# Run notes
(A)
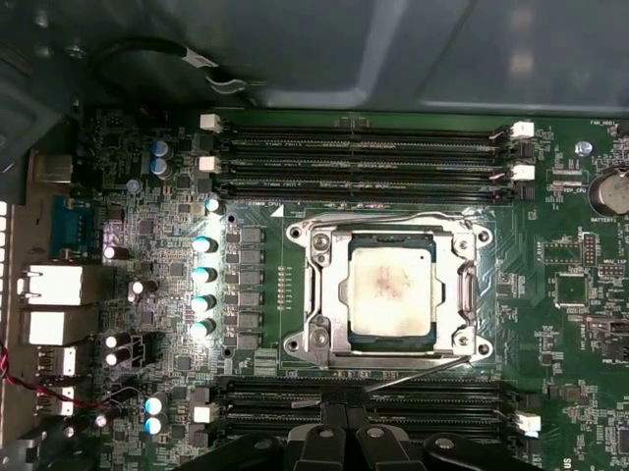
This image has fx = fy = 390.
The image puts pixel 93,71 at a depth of fifteen centimetres.
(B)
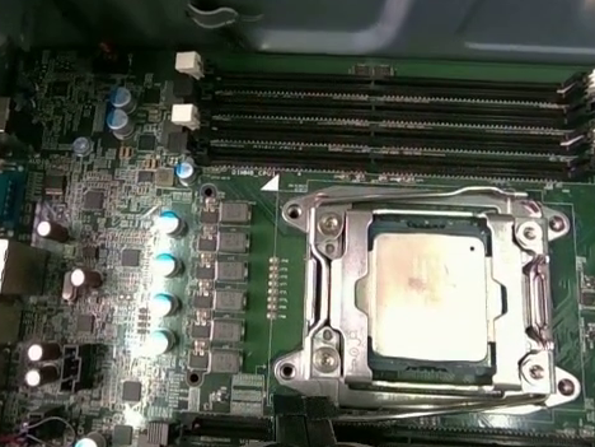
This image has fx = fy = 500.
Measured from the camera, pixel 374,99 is nineteen centimetres away.
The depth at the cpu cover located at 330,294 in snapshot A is nineteen centimetres.
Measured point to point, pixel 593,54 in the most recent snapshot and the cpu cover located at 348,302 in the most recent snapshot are thirteen centimetres apart.
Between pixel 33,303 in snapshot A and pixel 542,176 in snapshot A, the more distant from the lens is pixel 542,176 in snapshot A.
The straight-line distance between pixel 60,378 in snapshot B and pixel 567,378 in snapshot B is seventeen centimetres.
